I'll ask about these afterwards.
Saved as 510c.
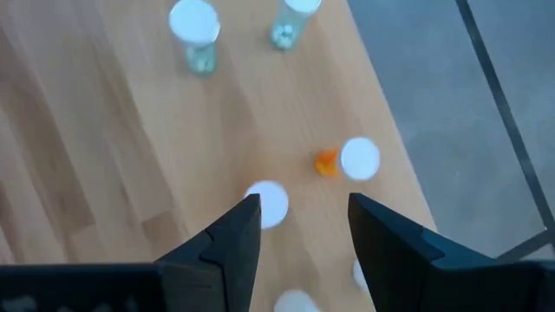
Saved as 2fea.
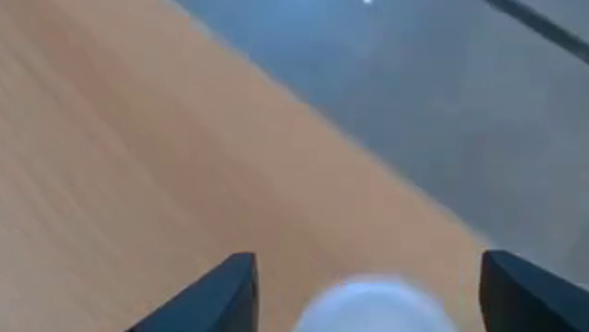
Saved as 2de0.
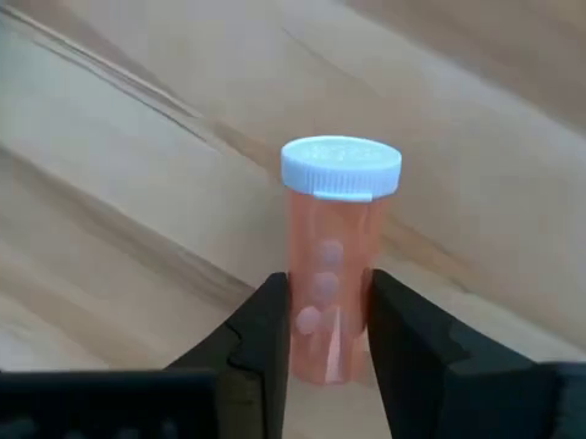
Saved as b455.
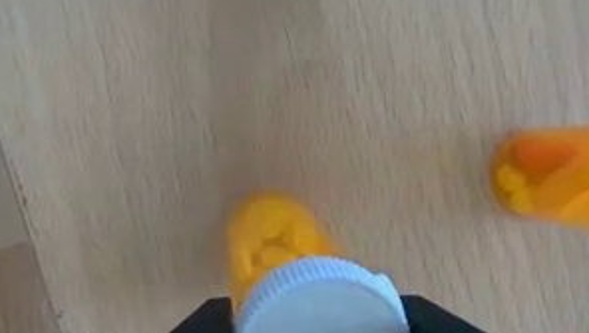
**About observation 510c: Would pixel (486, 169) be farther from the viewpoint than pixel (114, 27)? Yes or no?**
Yes.

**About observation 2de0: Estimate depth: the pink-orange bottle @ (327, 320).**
It's 98 millimeters away.

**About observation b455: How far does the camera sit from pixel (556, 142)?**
It's roughly 150 millimeters from the lens.

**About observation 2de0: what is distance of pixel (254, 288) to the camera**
The camera is 135 millimeters from pixel (254, 288).

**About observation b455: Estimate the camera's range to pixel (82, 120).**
Pixel (82, 120) sits about 147 millimeters away.

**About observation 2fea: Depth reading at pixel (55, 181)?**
195 millimeters from the camera.

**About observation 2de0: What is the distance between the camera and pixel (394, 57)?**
Roughly 107 millimeters.

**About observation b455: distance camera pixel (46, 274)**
It's 146 millimeters away.

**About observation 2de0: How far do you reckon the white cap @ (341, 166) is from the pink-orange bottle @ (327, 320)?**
About 39 millimeters apart.

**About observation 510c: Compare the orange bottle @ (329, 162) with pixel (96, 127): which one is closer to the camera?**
Going with the orange bottle @ (329, 162).

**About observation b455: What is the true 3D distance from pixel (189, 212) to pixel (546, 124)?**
~93 millimeters

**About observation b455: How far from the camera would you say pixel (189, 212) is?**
152 millimeters, roughly.

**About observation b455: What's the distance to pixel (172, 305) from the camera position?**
The depth is 152 millimeters.

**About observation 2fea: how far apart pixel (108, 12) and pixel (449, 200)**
Straight line: 1224 millimeters.

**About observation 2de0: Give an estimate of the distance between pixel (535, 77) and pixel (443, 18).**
approx 29 millimeters

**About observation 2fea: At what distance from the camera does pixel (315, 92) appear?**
Approximately 1551 millimeters.

